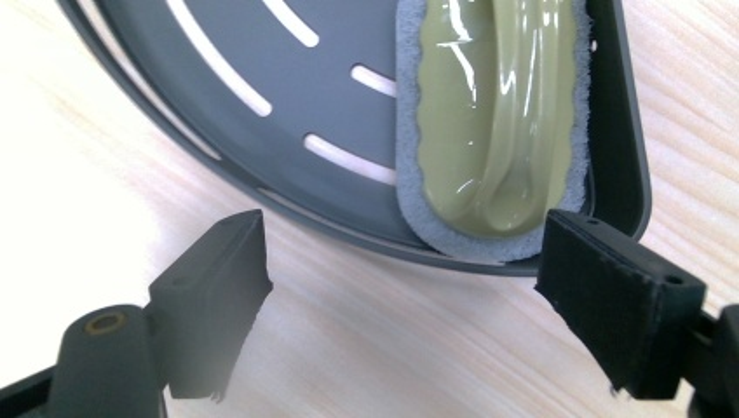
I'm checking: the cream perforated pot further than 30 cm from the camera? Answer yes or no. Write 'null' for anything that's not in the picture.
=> null
